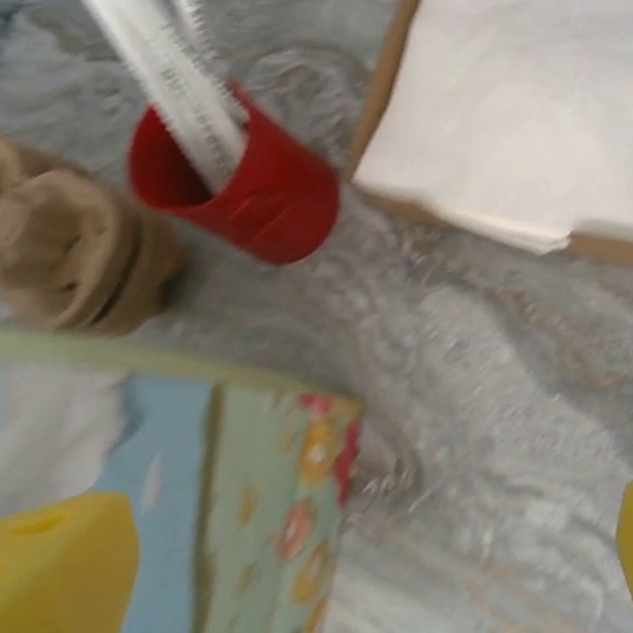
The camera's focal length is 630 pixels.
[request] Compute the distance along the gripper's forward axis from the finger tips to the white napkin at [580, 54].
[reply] Around 31.7 cm.
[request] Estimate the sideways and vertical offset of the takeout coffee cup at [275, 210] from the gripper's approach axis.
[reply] 5.9 cm to the left / 6.1 cm down.
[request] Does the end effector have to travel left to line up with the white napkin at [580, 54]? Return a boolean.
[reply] False
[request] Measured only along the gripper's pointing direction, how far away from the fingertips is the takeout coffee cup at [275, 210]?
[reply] Around 31.1 cm.
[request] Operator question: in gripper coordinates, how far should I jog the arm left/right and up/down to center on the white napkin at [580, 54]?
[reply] 12.4 cm to the right / 3.3 cm up.
